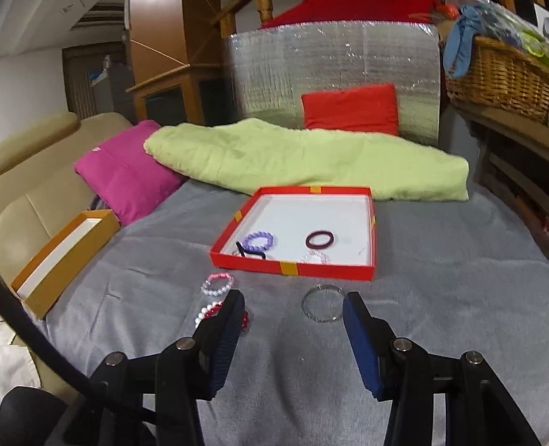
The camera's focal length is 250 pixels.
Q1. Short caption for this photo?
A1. Bracelets and a tray on a bed

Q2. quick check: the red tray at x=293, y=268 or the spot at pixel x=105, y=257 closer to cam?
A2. the red tray at x=293, y=268

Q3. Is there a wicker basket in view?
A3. Yes, at the upper right

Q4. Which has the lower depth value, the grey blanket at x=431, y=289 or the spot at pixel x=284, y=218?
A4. the grey blanket at x=431, y=289

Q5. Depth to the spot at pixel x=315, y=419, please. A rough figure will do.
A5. about 0.20 m

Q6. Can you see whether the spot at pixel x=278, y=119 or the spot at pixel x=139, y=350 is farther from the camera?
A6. the spot at pixel x=278, y=119

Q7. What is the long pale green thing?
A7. It looks like a long pillow or a rolled-up blanket.

